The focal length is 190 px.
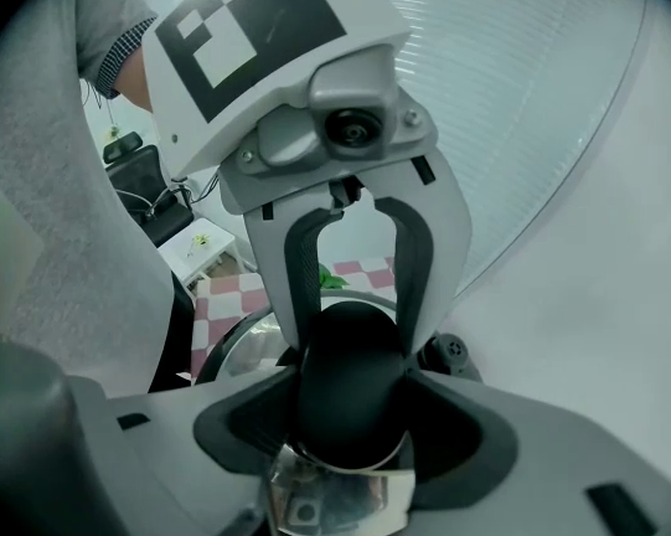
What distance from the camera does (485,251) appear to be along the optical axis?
0.431m

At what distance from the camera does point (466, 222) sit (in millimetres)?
87

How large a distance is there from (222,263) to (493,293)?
5.528ft

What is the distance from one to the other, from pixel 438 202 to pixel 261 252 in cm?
10.4

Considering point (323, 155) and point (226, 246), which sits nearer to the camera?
point (323, 155)

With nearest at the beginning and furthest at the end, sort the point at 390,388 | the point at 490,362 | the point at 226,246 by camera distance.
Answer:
1. the point at 390,388
2. the point at 490,362
3. the point at 226,246

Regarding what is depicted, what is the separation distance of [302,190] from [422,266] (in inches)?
3.12

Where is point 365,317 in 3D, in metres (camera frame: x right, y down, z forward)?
(0.018, 0.029, 0.109)

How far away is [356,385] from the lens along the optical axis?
0.078 m

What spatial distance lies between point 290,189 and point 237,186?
3.4 cm

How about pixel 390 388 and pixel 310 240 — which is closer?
pixel 390 388

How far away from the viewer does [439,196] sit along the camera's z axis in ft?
0.285

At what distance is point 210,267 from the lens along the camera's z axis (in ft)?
4.536

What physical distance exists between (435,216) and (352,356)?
8.5cm

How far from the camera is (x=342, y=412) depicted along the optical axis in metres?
0.068

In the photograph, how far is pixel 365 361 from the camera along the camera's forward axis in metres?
0.087

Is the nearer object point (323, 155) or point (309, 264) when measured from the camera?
point (323, 155)

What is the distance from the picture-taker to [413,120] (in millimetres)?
70

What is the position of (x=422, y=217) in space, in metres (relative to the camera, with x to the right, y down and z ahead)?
(0.045, -0.027, 0.091)

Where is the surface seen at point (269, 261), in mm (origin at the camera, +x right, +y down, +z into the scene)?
(-40, -4, 112)

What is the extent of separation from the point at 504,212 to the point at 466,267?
0.648 feet

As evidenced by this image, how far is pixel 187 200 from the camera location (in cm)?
118.2

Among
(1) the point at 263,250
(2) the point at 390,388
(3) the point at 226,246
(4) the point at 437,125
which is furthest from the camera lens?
(3) the point at 226,246
